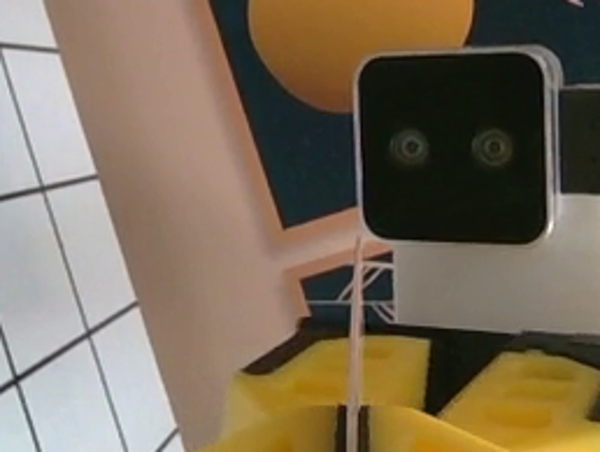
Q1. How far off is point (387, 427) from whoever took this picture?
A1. 8.7 cm

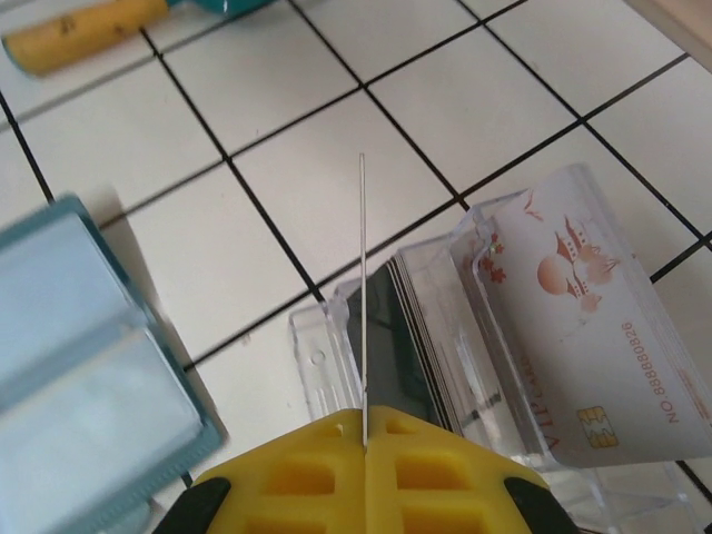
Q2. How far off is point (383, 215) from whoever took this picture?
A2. 25.4 cm

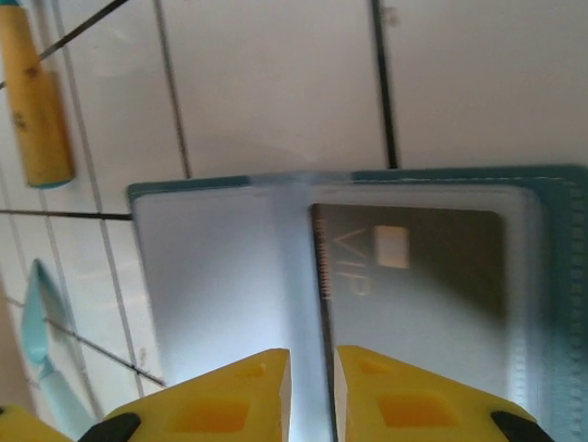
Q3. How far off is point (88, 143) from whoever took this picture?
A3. 24.6 cm

